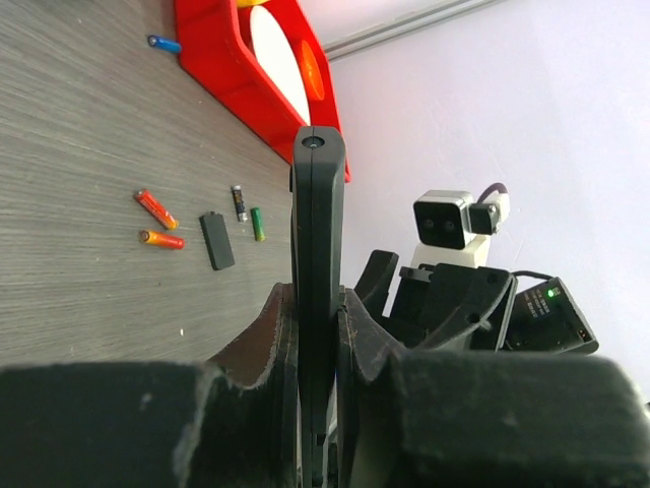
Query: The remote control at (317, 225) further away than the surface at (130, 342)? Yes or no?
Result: No.
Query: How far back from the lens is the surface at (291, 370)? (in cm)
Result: 9.2
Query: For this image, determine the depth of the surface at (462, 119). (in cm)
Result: 81.5
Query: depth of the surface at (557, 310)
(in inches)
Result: 11.9
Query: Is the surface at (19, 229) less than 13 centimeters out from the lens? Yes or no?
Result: No.
